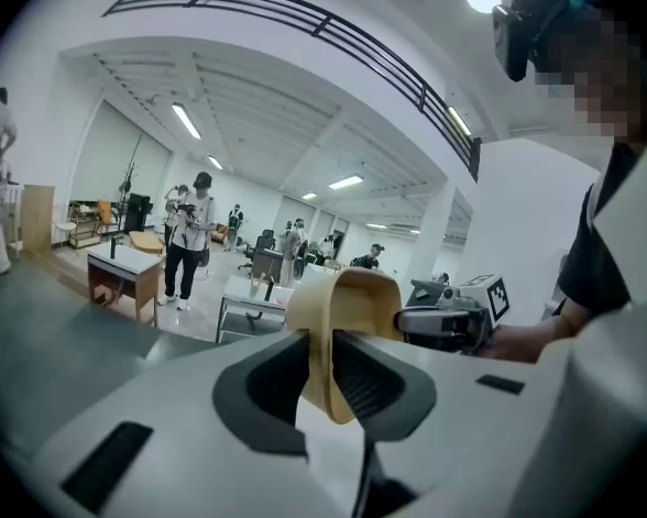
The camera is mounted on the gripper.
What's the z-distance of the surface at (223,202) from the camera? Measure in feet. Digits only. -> 15.1
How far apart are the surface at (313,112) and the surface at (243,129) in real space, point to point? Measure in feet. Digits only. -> 5.3
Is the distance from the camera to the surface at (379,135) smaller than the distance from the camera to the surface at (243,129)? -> Yes
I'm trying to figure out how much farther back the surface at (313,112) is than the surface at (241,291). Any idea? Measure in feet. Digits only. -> 1.5
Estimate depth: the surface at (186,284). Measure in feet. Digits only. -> 5.7
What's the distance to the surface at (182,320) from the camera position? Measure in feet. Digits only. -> 5.0
